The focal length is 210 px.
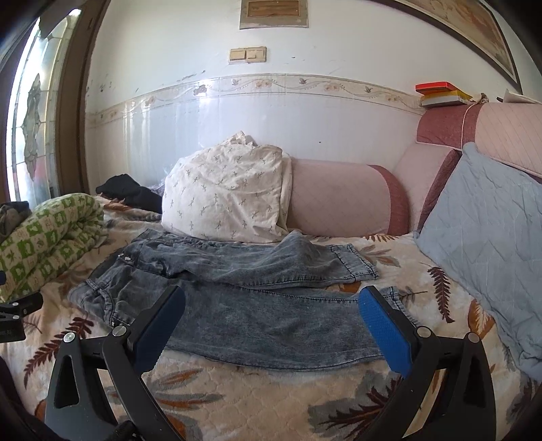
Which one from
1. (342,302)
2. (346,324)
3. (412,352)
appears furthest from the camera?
(342,302)

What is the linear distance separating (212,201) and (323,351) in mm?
448

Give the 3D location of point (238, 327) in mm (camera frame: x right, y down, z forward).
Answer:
(-47, 154, 290)

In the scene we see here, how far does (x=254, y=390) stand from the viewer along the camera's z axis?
0.191 meters

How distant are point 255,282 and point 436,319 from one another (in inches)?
14.15

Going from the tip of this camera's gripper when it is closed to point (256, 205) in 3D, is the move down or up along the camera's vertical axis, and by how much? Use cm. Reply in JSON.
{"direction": "up", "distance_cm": 9.3}

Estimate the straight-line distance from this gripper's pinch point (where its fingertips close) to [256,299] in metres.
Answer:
0.243

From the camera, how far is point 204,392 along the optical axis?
18.0cm

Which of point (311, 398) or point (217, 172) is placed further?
point (217, 172)

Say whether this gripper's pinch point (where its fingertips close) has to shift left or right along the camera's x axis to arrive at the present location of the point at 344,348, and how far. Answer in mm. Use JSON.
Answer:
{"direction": "right", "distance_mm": 106}

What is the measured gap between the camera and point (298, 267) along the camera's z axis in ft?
1.211

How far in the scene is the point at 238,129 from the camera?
84.3 centimetres

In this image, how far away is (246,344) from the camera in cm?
25.8

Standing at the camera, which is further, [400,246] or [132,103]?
[132,103]

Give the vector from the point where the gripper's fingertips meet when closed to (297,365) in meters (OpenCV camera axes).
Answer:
(0.034, 0.137, 0.087)

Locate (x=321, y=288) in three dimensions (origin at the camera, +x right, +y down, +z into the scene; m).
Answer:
(0.103, 0.121, 0.383)

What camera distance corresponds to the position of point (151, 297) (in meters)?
0.321

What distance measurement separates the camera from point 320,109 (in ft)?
2.544

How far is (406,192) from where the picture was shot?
679 millimetres

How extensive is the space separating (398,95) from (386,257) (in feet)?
2.569

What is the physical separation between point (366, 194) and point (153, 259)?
2.072 ft

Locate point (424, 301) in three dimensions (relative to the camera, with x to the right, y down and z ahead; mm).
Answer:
(317, 153, 316)

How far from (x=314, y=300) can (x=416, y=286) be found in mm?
250

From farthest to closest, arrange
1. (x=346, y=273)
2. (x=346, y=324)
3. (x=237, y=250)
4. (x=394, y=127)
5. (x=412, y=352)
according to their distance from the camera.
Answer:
1. (x=394, y=127)
2. (x=237, y=250)
3. (x=346, y=273)
4. (x=346, y=324)
5. (x=412, y=352)

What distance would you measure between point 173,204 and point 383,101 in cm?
96.5

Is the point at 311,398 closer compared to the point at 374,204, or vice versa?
the point at 311,398

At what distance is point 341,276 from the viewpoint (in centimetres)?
40.8
